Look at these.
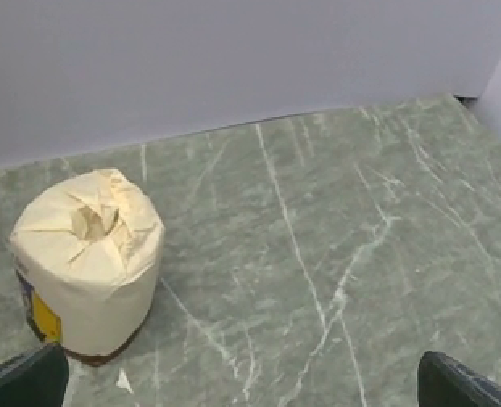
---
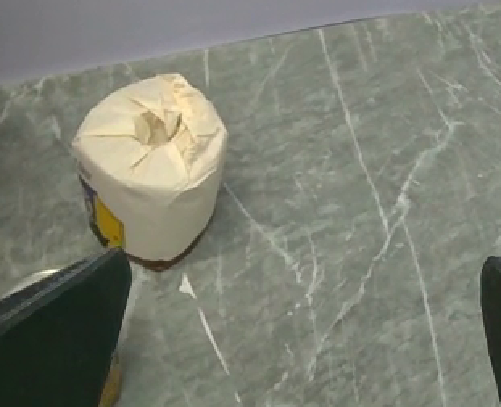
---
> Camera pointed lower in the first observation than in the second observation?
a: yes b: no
b
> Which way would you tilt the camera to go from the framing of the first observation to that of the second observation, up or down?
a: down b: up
a
